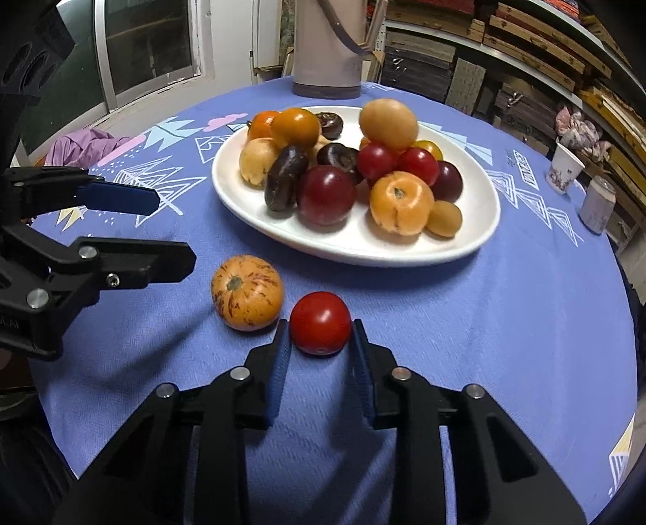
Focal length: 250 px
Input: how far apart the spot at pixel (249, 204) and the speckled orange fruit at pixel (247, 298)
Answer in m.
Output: 0.096
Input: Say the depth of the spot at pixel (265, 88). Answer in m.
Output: 0.485
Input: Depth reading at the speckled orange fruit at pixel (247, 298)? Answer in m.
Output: 0.112
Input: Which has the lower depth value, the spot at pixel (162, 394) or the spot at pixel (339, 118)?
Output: spot at pixel (162, 394)
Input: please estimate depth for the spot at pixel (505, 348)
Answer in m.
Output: 0.125
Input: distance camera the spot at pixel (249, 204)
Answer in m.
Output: 0.182
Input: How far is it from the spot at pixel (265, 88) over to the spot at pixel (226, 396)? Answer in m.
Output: 0.643
